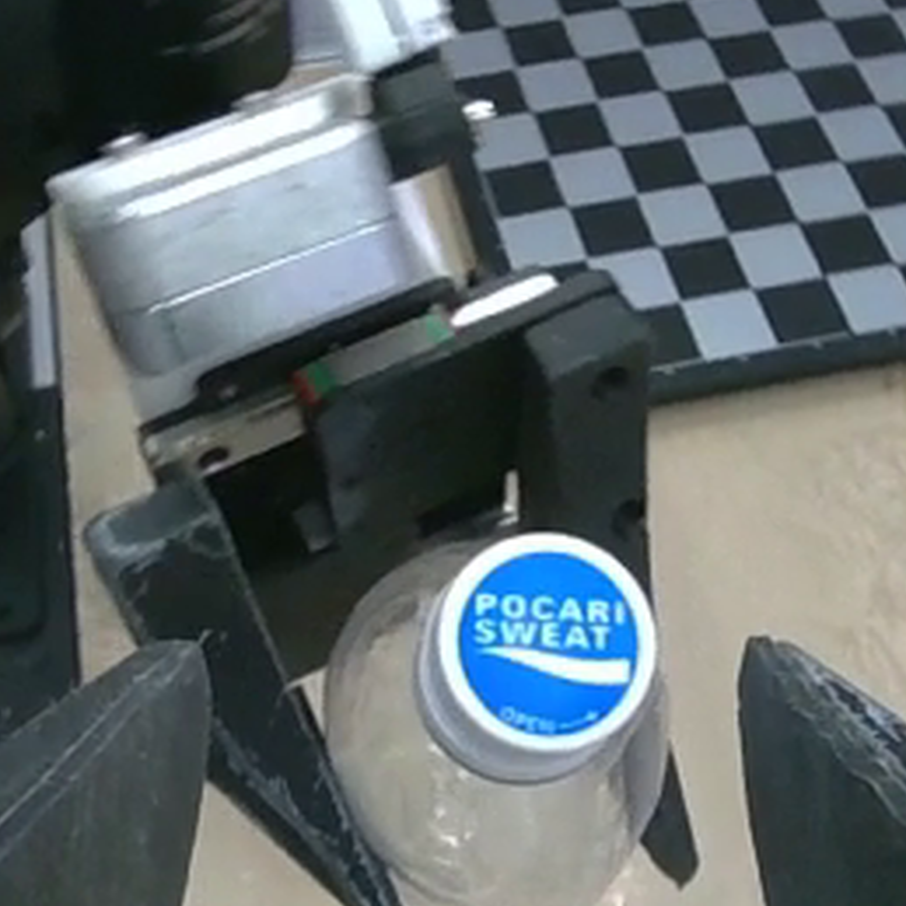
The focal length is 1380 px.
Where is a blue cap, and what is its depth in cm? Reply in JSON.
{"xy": [543, 631], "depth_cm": 18.1}
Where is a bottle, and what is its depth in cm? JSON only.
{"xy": [498, 736], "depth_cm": 17.5}
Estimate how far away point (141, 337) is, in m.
0.181
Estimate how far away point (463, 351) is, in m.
0.239
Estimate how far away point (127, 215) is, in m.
0.175
